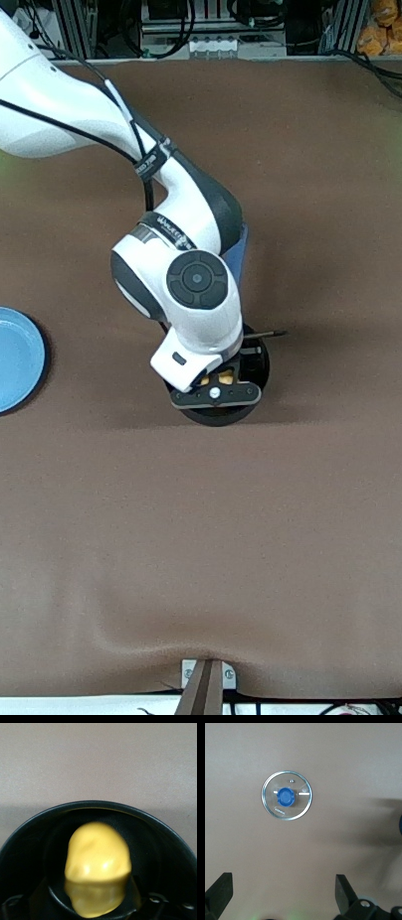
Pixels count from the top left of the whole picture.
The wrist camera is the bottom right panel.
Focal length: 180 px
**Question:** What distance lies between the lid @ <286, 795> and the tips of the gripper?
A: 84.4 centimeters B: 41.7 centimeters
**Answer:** B

